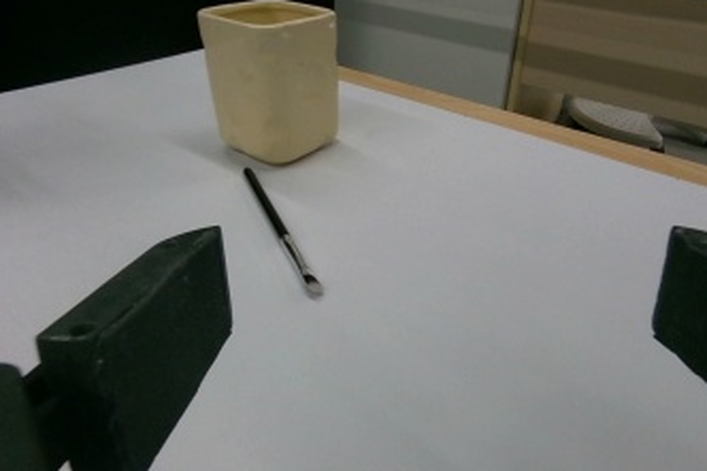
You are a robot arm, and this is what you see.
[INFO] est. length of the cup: 5.4 inches
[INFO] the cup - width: 3.8 inches
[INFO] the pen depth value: 9.9 inches
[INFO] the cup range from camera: 12.3 inches
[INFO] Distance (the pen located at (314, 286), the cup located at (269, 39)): 6.8 inches
